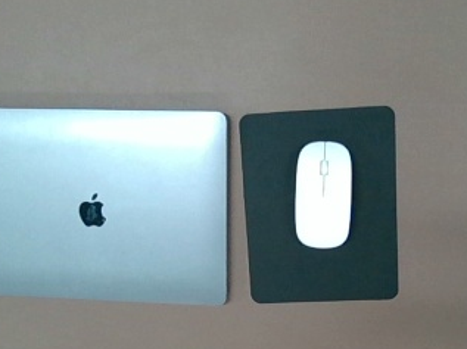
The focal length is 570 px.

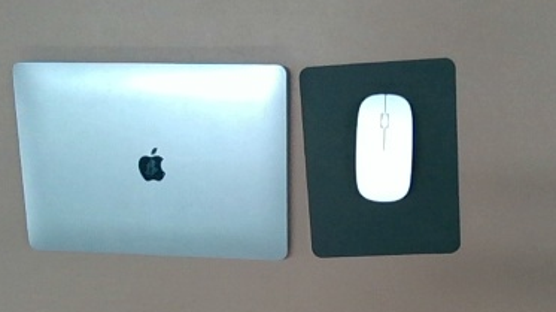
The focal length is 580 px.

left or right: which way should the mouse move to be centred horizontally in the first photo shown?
Left
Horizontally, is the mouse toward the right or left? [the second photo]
Right
